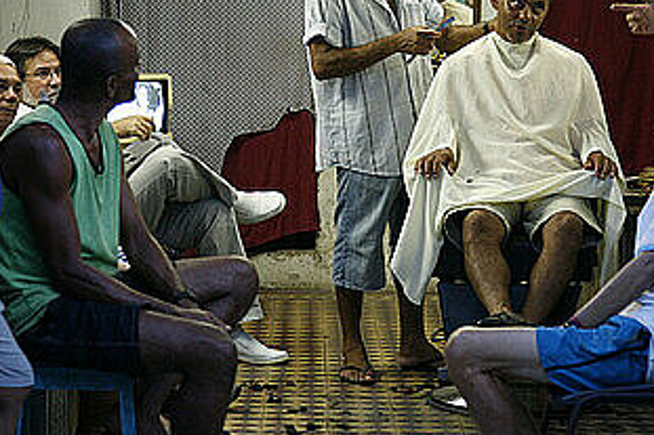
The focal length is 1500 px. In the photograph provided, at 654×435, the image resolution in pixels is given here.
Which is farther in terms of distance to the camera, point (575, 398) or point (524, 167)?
point (524, 167)

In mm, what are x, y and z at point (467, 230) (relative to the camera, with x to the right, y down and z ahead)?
(468, 42, 4991)

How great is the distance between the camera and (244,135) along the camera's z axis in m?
7.44

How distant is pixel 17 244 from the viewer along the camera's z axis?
3.59 meters

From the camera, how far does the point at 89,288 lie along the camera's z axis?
3577mm

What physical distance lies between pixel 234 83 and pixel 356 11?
6.42 feet

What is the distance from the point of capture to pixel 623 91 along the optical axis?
25.5 ft

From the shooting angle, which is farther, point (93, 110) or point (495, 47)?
point (495, 47)

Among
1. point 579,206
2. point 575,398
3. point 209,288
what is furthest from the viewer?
point 579,206

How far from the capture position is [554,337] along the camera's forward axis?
3.47m

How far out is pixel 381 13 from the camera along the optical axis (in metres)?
5.57

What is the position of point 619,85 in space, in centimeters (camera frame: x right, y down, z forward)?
(152, -69, 777)

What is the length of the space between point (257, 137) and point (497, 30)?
7.29 ft

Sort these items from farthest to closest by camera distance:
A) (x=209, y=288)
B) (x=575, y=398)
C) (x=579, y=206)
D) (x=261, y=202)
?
(x=261, y=202) → (x=579, y=206) → (x=209, y=288) → (x=575, y=398)

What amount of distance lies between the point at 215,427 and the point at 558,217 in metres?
1.77

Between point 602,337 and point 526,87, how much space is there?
6.96 ft

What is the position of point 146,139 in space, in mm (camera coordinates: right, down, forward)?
(-663, -286, 5531)

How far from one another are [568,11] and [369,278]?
8.77 feet

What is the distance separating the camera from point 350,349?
5610 millimetres

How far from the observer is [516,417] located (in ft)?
11.8

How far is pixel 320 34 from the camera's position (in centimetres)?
551

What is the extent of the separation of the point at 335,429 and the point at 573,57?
1.67 m
